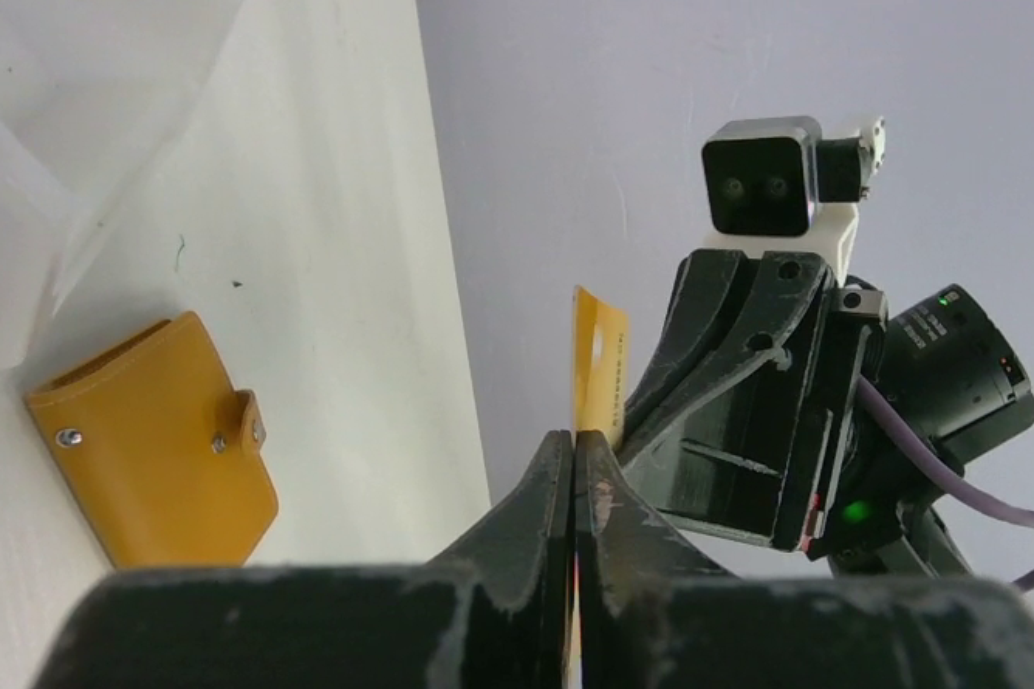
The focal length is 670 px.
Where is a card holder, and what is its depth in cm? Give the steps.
Pixel: (146, 420)
Opposite edges: (81, 507), (258, 410)
Apparent span = √((258 - 81)² + (507 - 410)²) = 202 px
Physical span ≈ 7.4 cm
Depth = focal length × physical span / apparent span = 670 × 7.4 / 202 = 24.5 cm
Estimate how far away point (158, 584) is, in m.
0.033
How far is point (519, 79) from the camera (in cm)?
66.9
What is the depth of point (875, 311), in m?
0.232
